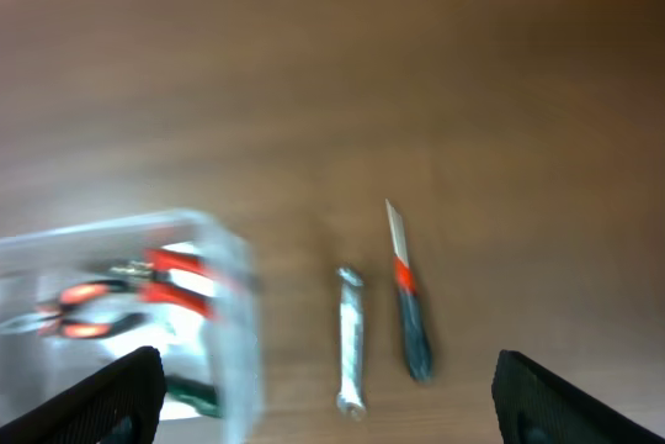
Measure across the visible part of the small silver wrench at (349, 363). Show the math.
Actual span ≈ 12.7 cm
Endpoints: (348, 268), (351, 417)
Span in pixels = √((351 - 348)² + (417 - 268)²) = 149 px
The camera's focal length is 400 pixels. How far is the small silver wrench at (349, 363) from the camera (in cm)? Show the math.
Distance from the camera = focal length · actual span / span in pixels = 400 · 12.7 / 149 = 34.1 cm
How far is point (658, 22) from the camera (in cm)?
34.2
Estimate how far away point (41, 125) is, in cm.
42.2
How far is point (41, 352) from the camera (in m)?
0.391
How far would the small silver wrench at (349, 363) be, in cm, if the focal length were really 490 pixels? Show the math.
Distance from the camera = focal length · actual span / span in pixels = 490 · 12.7 / 149 = 41.8 cm
